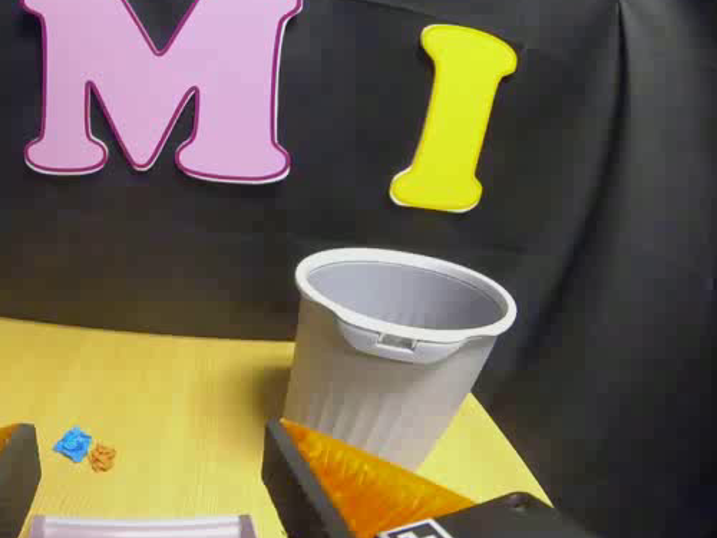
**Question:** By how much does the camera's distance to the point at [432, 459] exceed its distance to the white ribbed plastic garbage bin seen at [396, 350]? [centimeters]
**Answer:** Relative to the camera, the point at [432, 459] is deeper than the white ribbed plastic garbage bin seen at [396, 350] by 19.3 centimeters.

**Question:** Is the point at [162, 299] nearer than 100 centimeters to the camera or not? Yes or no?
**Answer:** Yes.

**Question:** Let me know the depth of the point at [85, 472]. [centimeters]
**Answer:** The point at [85, 472] lies at roughly 39.5 centimeters from the camera.

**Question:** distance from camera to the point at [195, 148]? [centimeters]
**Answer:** Along the camera's viewing axis, the point at [195, 148] is 58.4 centimeters out.

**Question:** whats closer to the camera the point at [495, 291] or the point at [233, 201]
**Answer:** Between the point at [495, 291] and the point at [233, 201], the one closer to the camera is the point at [495, 291].

